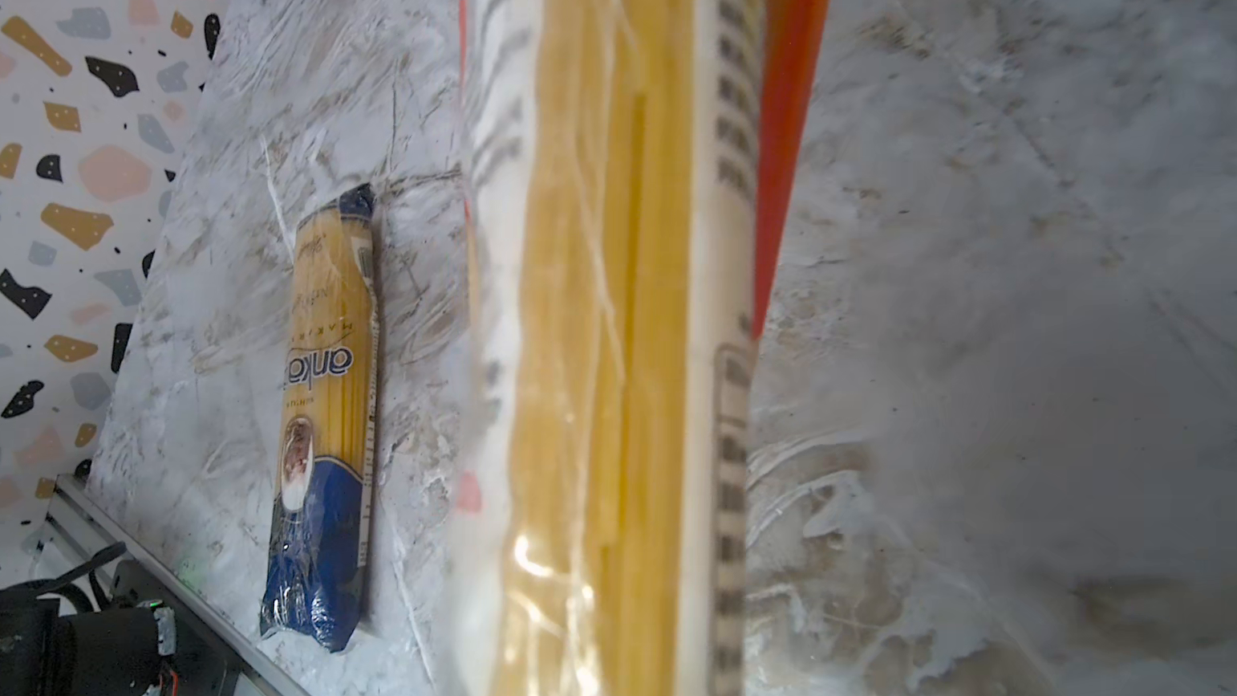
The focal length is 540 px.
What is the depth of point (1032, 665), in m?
0.177
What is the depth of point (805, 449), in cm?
22.2
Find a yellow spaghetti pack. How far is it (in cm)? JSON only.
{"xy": [318, 543], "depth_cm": 31.4}
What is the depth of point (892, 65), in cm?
23.0
